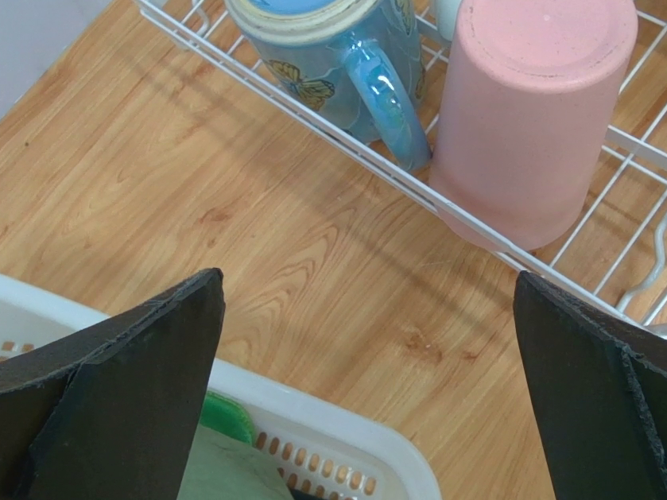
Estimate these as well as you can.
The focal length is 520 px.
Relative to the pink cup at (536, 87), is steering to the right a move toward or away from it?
Toward
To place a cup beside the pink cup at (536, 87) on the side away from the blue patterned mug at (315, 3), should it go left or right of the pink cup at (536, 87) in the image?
Right
